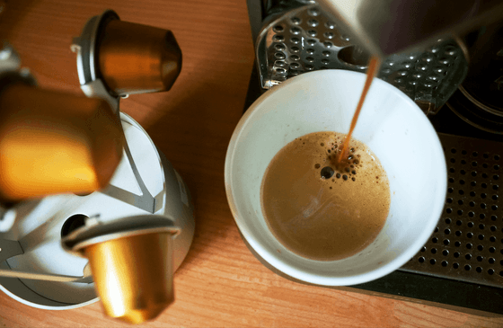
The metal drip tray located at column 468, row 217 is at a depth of 0.191 meters.
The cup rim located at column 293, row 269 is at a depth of 0.153 meters.
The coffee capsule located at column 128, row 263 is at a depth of 0.131 meters.
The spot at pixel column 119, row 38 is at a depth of 0.141 meters.
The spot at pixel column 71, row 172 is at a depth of 0.123 meters.
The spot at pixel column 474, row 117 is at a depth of 0.204 meters.
